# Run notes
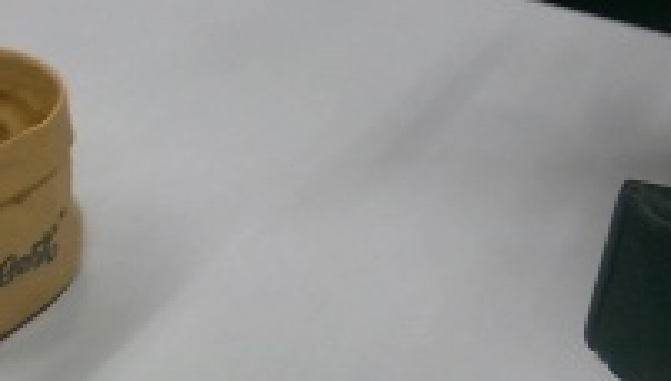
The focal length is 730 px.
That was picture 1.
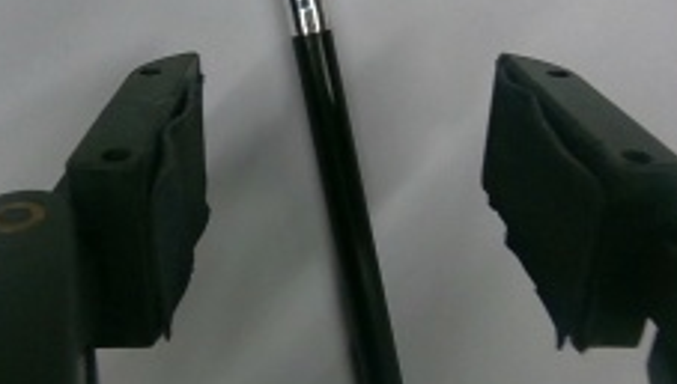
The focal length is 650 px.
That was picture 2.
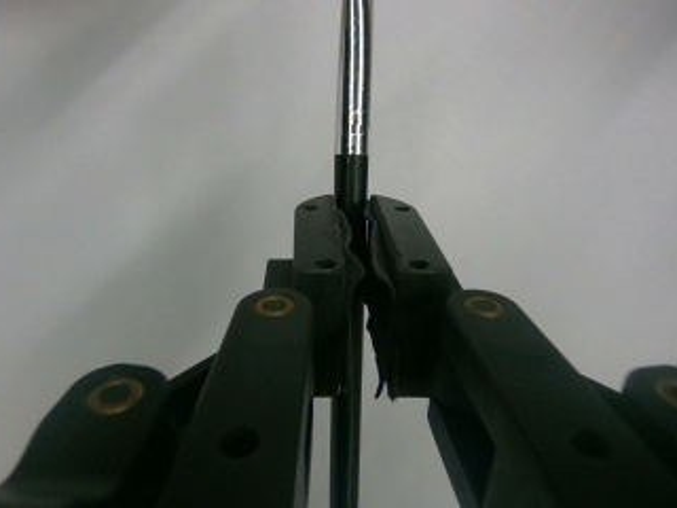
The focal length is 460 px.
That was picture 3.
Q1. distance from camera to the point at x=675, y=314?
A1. Roughly 20.4cm from the viewpoint.

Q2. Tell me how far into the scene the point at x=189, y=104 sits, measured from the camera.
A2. 15.0cm, roughly.

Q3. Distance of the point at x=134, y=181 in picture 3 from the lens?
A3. The camera is 14.3cm from the point at x=134, y=181 in picture 3.

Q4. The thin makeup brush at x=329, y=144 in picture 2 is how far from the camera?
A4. About 12.2cm from the camera.

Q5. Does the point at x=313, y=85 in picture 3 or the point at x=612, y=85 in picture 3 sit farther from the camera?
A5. The more distant is the point at x=612, y=85 in picture 3.

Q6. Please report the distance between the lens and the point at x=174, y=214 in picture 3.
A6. It's roughly 14.6cm from the lens.

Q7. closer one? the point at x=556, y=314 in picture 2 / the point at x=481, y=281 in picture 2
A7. Looks like the point at x=556, y=314 in picture 2.

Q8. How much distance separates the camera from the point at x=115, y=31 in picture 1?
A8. The point at x=115, y=31 in picture 1 sits about 43.0cm away.

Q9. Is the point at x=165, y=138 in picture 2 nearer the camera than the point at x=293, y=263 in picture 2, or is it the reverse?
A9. That's the point at x=165, y=138 in picture 2.

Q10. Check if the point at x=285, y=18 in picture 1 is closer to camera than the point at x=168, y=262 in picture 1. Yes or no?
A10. no

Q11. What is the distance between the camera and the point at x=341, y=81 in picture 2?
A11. The point at x=341, y=81 in picture 2 sits about 12.3cm away.

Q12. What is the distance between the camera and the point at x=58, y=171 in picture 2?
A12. 11.6cm.

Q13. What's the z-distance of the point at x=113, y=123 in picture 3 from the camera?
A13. The depth is 14.2cm.

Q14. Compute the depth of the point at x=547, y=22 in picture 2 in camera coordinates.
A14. Depth: 12.8cm.

